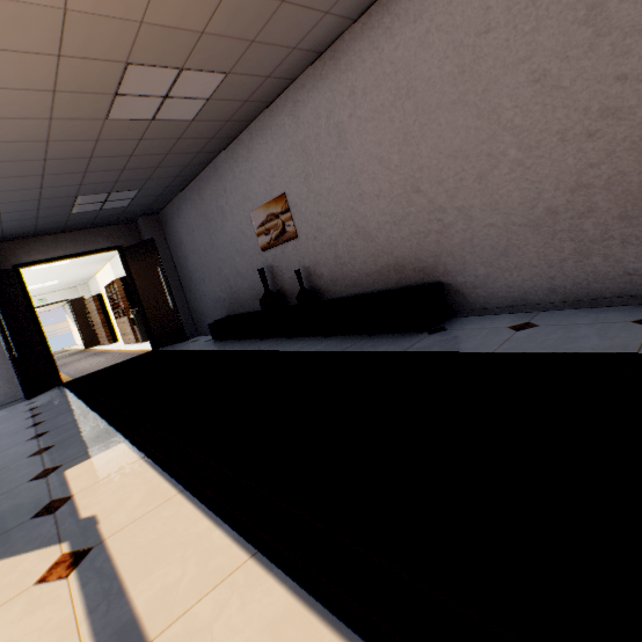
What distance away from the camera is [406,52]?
10.5 feet

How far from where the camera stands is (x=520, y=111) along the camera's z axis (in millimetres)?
2753

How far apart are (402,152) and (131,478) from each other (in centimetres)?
348

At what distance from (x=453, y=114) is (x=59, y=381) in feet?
27.1

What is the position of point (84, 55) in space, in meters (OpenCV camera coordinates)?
(-1.88, -2.11, 2.76)

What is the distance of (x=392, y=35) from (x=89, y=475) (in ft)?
14.0

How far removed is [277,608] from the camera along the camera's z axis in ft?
3.69

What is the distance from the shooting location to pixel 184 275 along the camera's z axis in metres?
8.38

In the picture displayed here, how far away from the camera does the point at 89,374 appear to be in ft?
24.9

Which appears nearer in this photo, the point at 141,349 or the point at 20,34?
the point at 20,34

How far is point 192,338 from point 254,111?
5.47 meters

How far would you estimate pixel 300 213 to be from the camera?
16.0 feet

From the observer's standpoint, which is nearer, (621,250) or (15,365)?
(621,250)

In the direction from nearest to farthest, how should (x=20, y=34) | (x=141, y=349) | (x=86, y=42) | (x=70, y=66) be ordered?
(x=20, y=34) → (x=86, y=42) → (x=70, y=66) → (x=141, y=349)

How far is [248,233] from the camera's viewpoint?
233 inches

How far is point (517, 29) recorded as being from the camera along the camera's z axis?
2.59m

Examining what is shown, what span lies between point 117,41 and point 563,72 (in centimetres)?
329

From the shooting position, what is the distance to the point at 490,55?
276 cm

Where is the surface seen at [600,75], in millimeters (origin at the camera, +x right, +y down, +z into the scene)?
(1806, -1594, 2381)

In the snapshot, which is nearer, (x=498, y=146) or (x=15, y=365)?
(x=498, y=146)

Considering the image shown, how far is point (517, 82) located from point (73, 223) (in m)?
7.72

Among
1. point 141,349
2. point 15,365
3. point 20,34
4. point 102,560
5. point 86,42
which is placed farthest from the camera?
point 141,349

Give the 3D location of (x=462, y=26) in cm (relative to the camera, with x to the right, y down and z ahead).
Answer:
(110, -231, 282)
